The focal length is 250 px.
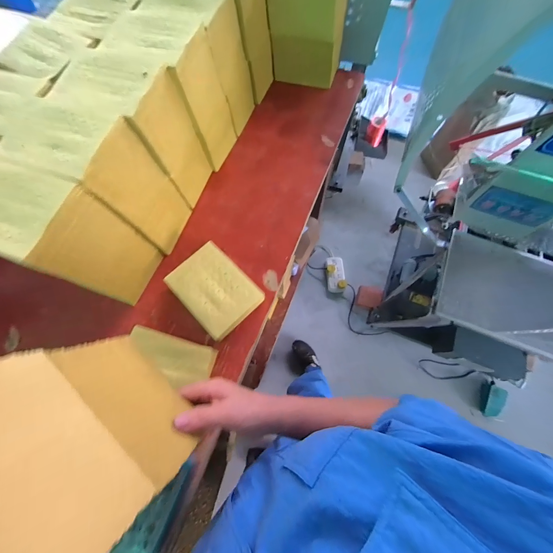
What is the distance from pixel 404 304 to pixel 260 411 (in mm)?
999

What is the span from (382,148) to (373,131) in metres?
0.153

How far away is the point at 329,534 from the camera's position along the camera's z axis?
190mm

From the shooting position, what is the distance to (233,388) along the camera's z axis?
1.073 ft

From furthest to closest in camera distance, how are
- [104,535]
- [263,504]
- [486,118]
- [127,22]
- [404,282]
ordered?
[486,118]
[404,282]
[127,22]
[263,504]
[104,535]

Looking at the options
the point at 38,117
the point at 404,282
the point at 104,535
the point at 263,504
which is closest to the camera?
the point at 104,535

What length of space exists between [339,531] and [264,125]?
0.750 metres

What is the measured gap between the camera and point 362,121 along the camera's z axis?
1394 mm

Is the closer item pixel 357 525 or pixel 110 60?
pixel 357 525

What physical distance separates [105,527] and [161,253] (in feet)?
1.438

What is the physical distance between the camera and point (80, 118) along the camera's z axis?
37.1cm

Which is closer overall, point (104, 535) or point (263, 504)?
point (104, 535)

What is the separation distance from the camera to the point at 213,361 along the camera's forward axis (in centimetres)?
46.6

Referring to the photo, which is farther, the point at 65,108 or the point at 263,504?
the point at 65,108

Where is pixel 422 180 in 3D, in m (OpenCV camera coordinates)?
(0.958, -0.632, 1.654)

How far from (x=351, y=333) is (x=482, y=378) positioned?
0.662 metres

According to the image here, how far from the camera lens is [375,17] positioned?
0.660 metres

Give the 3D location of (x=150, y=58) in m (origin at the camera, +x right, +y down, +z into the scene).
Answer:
(-0.204, -0.352, 0.406)

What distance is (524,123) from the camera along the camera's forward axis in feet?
2.199

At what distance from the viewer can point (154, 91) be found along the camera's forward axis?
0.395 meters

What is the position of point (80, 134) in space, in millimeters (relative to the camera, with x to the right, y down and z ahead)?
(-283, -205, 363)

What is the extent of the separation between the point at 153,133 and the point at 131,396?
401 millimetres

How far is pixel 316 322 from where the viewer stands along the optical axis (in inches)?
52.71
